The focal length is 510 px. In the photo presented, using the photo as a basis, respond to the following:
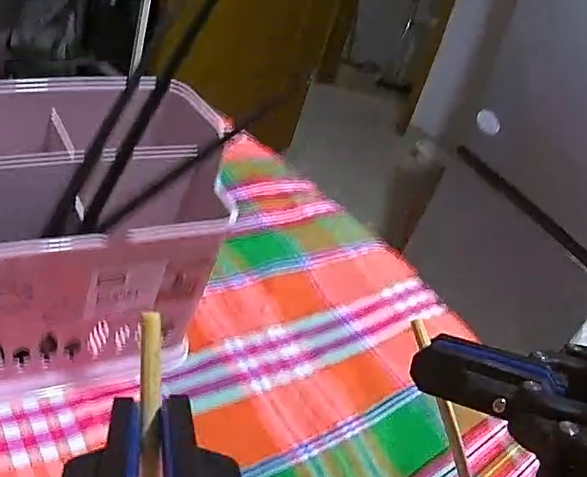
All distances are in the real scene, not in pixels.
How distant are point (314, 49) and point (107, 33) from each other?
2.928 feet

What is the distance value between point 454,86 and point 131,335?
9.661 feet

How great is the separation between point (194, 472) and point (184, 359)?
227 millimetres

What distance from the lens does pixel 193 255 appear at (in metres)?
0.246

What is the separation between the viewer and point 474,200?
1.152 meters

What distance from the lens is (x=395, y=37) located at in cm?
382.3

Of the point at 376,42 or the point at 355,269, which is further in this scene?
the point at 376,42

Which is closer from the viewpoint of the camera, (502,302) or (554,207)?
(554,207)

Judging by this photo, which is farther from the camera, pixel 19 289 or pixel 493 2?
pixel 493 2

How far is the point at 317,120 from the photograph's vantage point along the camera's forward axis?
280.3 cm

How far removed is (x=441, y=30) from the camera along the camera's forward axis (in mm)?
2790

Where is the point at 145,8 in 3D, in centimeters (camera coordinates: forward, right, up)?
(128.9, -37.4, 64.8)

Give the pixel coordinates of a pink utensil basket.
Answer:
(73,246)

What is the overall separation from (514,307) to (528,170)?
0.305 m

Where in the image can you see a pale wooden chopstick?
[149,357]

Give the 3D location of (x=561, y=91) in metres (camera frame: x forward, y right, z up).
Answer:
(0.962, 0.594, 0.312)

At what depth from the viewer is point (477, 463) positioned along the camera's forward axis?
32.0 centimetres

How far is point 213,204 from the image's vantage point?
10.41 inches

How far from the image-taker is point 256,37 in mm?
1762
